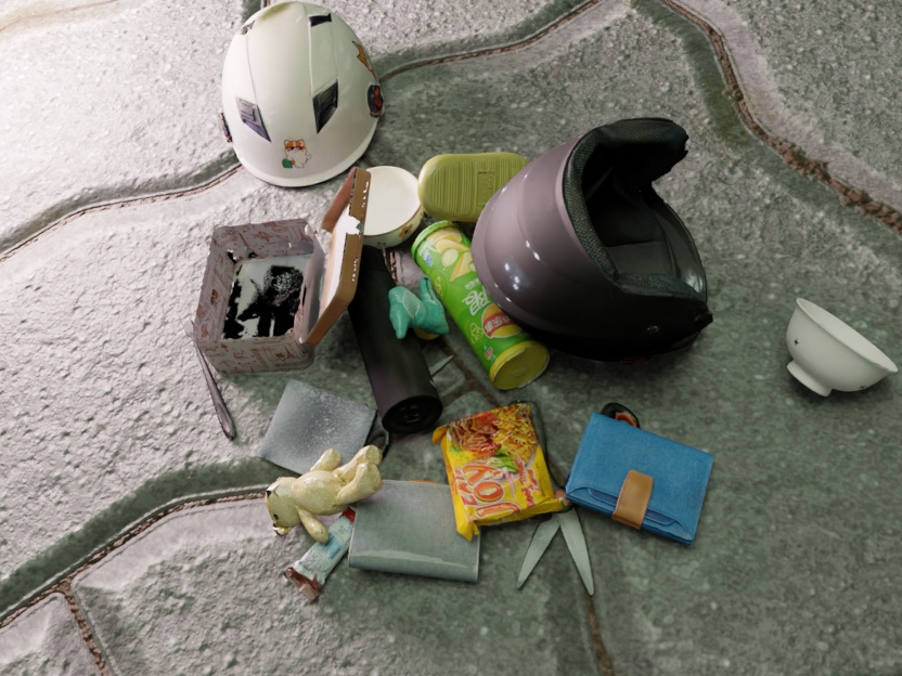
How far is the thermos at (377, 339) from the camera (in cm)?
112.7
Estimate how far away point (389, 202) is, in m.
1.22
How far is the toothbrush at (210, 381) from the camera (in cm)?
118.5
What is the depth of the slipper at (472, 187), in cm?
119.3
